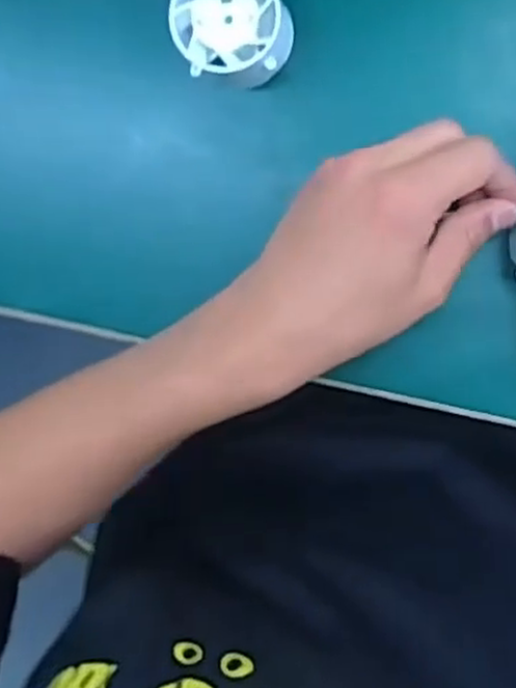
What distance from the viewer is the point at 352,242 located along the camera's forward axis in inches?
11.57

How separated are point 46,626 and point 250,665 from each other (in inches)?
5.93

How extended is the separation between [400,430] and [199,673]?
23.7 centimetres

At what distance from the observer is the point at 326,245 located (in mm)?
299

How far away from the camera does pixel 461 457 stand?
0.447 metres

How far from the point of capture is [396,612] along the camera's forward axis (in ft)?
1.035

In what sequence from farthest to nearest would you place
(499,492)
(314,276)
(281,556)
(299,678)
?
(499,492) → (281,556) → (314,276) → (299,678)

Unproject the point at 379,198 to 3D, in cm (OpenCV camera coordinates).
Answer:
(4.7, -5.6, 28.8)

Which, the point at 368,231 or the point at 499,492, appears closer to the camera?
the point at 368,231

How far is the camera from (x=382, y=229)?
29.1 cm

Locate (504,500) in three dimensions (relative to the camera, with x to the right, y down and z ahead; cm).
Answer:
(13.0, 8.2, 40.4)

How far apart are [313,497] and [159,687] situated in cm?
15.4

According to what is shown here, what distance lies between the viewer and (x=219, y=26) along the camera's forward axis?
1.084 feet

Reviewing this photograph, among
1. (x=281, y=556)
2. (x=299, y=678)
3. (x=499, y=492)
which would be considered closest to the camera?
(x=299, y=678)

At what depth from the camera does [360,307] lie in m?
0.308

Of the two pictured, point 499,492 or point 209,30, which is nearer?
point 209,30

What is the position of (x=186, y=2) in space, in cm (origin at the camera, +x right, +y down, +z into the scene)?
(-3.3, -15.2, 32.9)

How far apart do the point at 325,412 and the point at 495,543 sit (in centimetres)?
13.7

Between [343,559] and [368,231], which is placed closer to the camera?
[368,231]

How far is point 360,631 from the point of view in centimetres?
30.3

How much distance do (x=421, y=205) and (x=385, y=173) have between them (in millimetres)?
19

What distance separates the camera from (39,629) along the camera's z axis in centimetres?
38.9

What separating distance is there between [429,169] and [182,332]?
5.21 inches
